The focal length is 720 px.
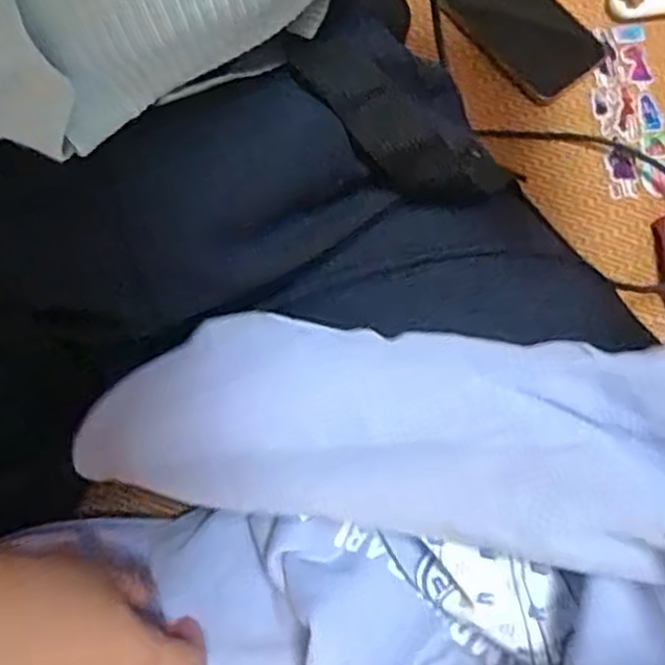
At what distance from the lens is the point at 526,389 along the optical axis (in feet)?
0.99

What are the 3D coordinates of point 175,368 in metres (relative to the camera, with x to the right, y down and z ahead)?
(-0.079, 0.018, 0.362)

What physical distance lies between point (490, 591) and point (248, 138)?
229 millimetres

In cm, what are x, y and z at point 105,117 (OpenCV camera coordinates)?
(-8.0, -7.5, 24.3)

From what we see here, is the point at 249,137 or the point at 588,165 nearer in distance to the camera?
the point at 249,137

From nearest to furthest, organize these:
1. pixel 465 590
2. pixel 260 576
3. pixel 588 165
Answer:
pixel 465 590 < pixel 260 576 < pixel 588 165

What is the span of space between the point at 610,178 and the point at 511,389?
341 millimetres

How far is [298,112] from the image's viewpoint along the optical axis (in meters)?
0.33

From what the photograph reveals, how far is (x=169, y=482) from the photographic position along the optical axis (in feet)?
1.14

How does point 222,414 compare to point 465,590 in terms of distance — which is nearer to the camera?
point 465,590

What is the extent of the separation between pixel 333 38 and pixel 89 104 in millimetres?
135

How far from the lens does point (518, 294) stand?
0.38m

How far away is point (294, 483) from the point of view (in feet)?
1.09

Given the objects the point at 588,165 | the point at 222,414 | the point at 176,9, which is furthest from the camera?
the point at 588,165

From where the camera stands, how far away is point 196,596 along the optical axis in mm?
416

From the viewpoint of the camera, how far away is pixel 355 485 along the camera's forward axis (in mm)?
323

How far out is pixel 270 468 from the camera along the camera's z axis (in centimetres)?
33.9

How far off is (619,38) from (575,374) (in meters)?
0.43

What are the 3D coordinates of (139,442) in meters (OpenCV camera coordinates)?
(-0.095, 0.053, 0.354)

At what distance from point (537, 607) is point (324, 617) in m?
0.09

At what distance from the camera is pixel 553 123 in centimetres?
58.6

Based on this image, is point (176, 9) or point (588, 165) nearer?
point (176, 9)

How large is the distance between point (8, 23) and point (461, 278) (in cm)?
25.7
